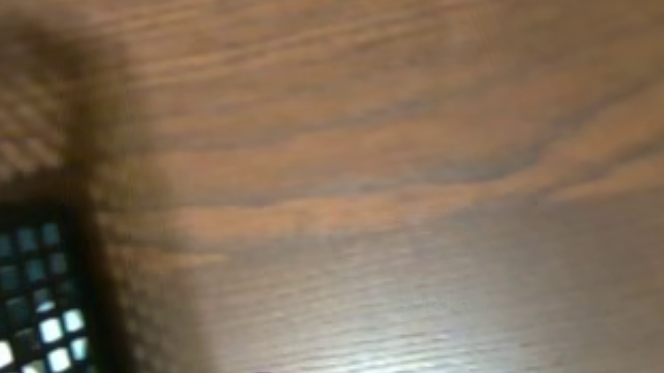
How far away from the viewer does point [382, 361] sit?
Looks like 30.1 cm.
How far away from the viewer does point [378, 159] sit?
Looks like 29.4 cm.
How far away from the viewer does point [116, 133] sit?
Looks like 32.8 cm.
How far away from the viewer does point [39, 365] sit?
Looks like 28.6 cm.
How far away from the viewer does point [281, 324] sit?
Looks like 31.3 cm.
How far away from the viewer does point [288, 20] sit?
Looks like 30.0 cm.
